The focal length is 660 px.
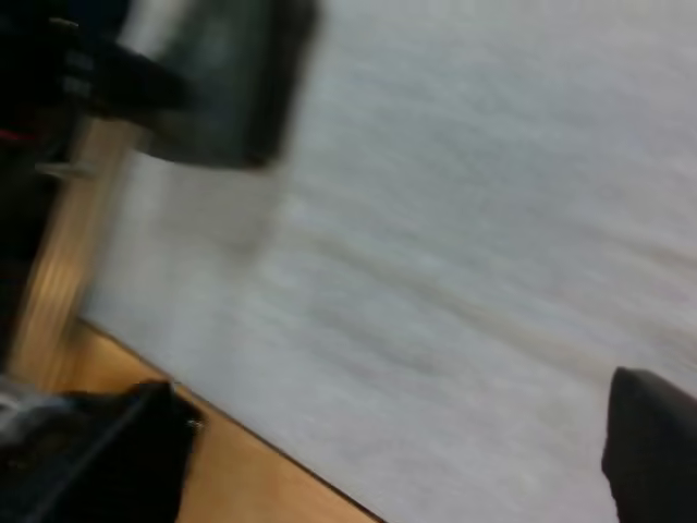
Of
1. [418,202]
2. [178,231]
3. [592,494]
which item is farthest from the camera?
[178,231]

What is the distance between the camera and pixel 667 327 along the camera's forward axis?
347mm

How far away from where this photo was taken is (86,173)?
70.4 centimetres

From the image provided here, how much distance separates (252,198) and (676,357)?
0.347 meters

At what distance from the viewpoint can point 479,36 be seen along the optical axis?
44.4cm

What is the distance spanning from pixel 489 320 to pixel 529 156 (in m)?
0.104

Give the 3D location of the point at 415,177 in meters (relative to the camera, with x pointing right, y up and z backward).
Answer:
(0.041, 0.065, -0.459)

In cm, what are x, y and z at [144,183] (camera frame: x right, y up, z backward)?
(-20.9, 8.7, -65.8)

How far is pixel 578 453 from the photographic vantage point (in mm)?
364

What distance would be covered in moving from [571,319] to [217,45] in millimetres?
354

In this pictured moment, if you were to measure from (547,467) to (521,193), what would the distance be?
16.2 centimetres

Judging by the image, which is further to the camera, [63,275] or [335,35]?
[63,275]

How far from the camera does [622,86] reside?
1.253 feet

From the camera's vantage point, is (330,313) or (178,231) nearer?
(330,313)

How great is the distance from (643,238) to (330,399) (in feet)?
0.764

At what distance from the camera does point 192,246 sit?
0.595 m

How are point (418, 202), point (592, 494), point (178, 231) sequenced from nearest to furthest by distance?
point (592, 494), point (418, 202), point (178, 231)

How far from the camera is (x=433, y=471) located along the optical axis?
41.4 centimetres

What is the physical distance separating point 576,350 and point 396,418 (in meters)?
0.127

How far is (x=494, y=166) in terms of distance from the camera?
16.65 inches

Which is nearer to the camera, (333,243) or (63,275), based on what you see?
(333,243)

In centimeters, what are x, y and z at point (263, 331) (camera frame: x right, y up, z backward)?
(-7.4, -4.8, -52.4)

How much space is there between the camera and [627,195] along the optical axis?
37.0 centimetres
